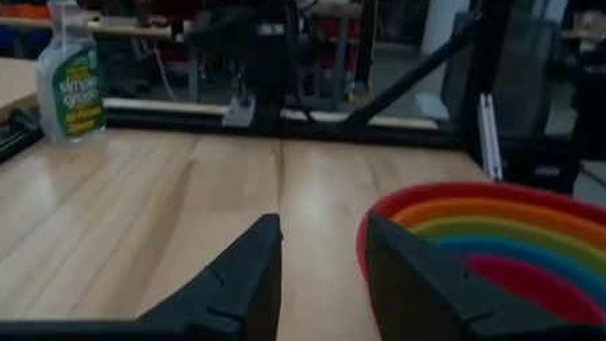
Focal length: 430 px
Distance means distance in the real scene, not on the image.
The spot at 33,167 and the spot at 191,225 are 0.28 metres apart.
Taking depth into account, the spot at 95,76 and the spot at 71,109 are 0.07 metres apart.
The camera sees the spot at 522,117 at a depth of 2.09 metres.
The range from the camera to the spot at 71,109 is 0.66 metres.
The depth of the spot at 191,225 is 0.49 metres.
distance from the spot at 336,148 to the spot at 522,117 is roughly 1.67 metres
Out of the spot at 336,148 and the spot at 33,167, closest to the camera is the spot at 33,167.
Seen from the camera, the spot at 95,76 lies at a depth of 0.69 metres.
